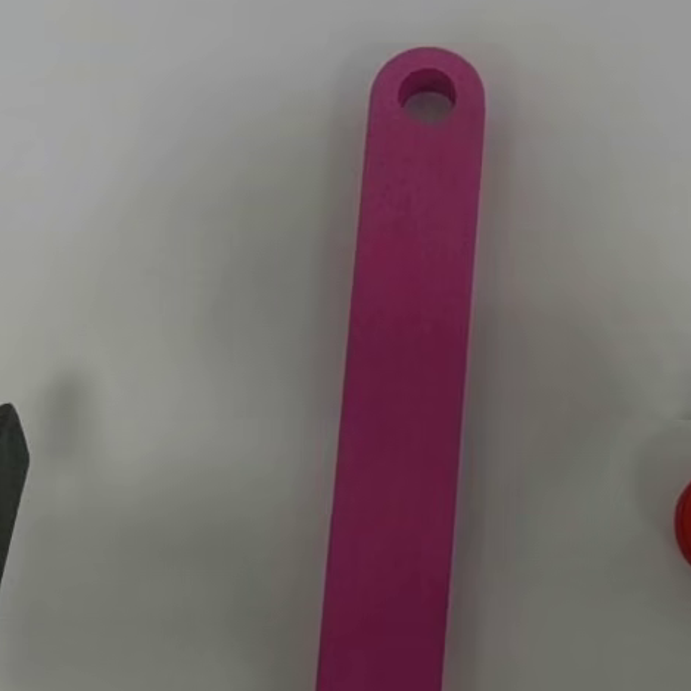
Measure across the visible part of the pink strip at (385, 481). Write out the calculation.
Actual size ≈ 1.8 cm
Edges: (336, 477), (455, 487)
Apparent size = √((455 − 336)² + (487 − 477)²) = 119 px
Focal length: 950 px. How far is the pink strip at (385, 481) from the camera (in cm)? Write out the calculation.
Distance = focal length × actual size / apparent size = 950 × 1.8 / 119 = 14.4 cm
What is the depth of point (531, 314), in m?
0.152
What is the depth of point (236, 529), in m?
0.150
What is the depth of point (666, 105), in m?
0.156
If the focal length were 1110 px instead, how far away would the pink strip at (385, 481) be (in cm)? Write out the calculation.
Distance = focal length × actual size / apparent size = 1110 × 1.8 / 119 = 16.8 cm
